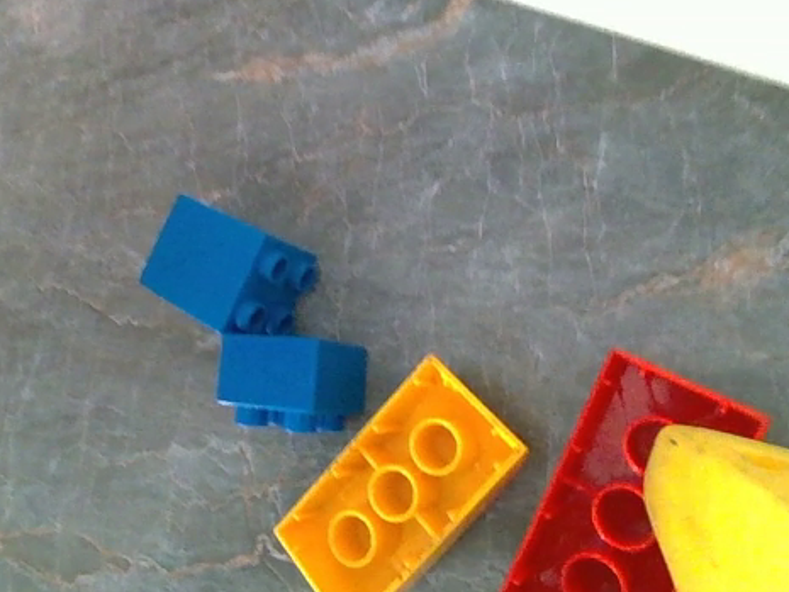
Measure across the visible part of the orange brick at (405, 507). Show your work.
True span ~ 3.3 cm
Edge pixels: (344, 451), (447, 545)
Apparent span = sqrt((447 - 344)**2 + (545 - 451)**2) = 139 px
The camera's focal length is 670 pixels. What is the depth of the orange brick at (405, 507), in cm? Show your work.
Depth = focal length * true span / apparent span = 670 * 3.3 / 139 = 15.9 cm
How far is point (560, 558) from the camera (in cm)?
14.8
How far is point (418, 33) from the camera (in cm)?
22.1
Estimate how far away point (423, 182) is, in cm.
20.6
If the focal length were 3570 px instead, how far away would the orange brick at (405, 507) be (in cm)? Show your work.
Depth = focal length * true span / apparent span = 3570 * 3.3 / 139 = 84.8 cm
